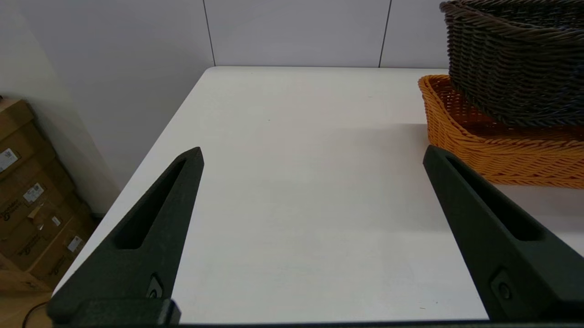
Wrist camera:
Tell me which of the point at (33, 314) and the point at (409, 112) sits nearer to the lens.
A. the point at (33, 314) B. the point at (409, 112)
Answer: B.
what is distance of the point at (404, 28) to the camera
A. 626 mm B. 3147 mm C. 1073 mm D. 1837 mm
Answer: A.
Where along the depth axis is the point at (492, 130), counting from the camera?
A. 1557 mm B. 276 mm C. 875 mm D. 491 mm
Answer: D.
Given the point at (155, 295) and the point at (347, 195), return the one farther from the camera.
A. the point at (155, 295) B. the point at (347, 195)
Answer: B.
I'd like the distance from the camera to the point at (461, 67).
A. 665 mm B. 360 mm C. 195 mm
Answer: B.
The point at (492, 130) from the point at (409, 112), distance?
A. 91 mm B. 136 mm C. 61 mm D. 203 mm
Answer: B.
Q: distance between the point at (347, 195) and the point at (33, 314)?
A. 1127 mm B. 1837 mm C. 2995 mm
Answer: A.
